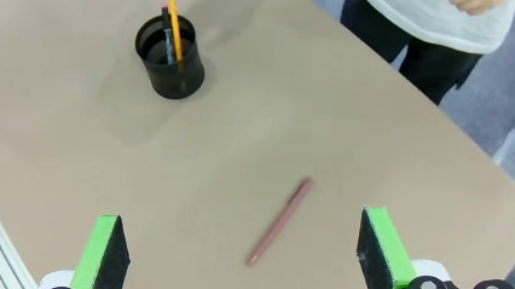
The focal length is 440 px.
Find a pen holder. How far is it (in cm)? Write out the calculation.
Position in the image: (178, 80)
Opposite edges: (159, 16), (179, 98)
Apparent size = √((179 − 159)² + (98 − 16)²) = 84 px
Actual size ≈ 12.0 cm
Depth = focal length × actual size ÷ apparent size = 440 × 12.0 ÷ 84 = 62.9 cm
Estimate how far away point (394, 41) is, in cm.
90.2
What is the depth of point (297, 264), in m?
0.52
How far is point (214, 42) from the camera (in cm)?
67.9
